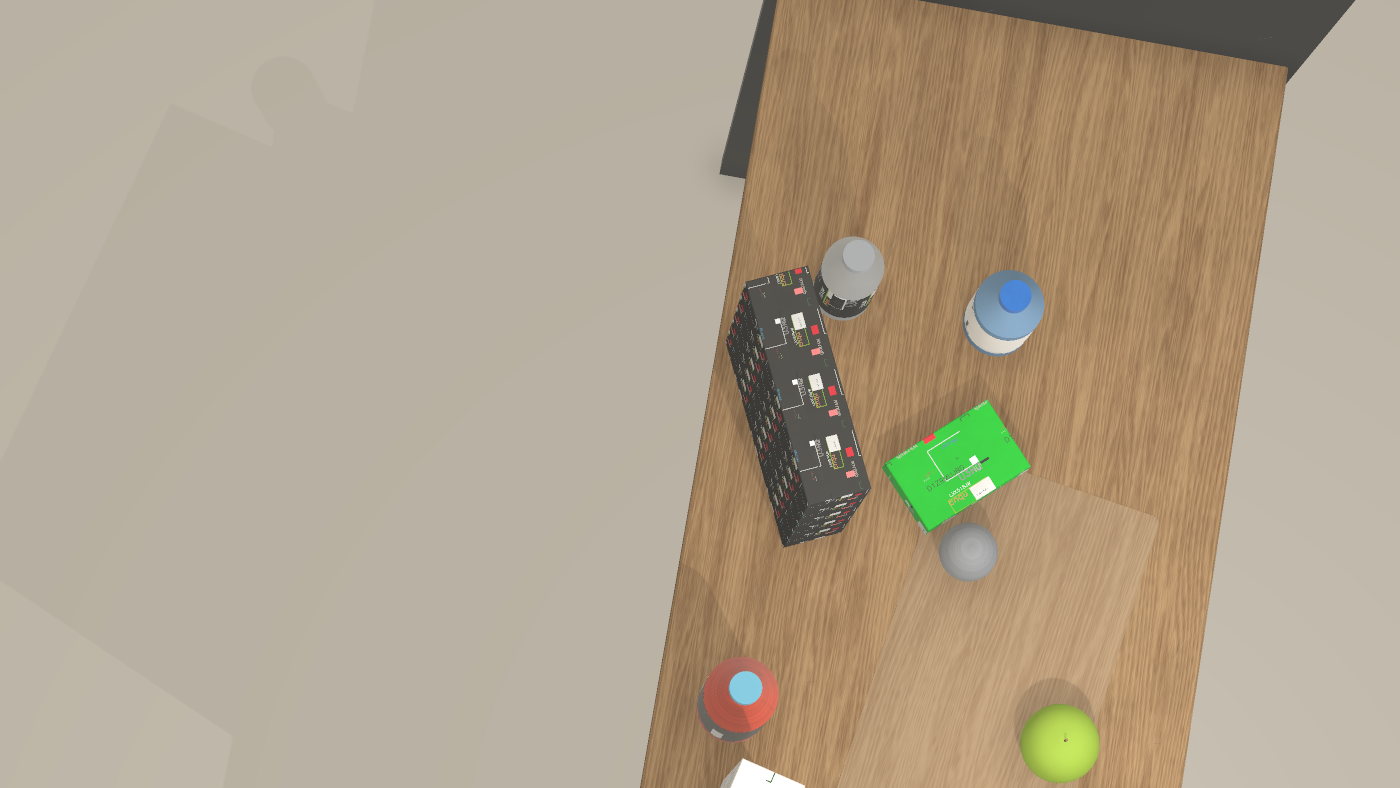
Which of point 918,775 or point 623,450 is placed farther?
point 623,450

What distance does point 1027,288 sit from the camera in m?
3.586

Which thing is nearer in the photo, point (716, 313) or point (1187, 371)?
point (1187, 371)

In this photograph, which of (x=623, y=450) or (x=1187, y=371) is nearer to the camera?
(x=1187, y=371)

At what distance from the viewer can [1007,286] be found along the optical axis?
3.585 metres

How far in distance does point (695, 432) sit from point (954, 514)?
0.965 m

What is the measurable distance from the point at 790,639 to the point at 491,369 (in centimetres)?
102.1

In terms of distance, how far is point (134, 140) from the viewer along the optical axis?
460.7 cm

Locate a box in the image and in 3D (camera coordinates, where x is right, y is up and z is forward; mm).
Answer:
[956,466], at (248, -70, 3662)

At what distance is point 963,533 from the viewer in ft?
11.917

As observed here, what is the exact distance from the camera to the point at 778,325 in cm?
340.6

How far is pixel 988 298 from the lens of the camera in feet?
11.847

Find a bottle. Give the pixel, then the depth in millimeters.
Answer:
[737,699], 3443 millimeters

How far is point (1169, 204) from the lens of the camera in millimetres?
3752

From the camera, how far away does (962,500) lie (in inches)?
143.97

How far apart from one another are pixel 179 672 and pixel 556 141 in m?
0.790

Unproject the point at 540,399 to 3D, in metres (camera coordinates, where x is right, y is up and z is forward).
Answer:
(-0.193, -0.007, 4.580)

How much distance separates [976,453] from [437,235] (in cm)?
113.8

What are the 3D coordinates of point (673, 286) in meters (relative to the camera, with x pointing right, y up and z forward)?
(-0.032, 0.131, 4.613)
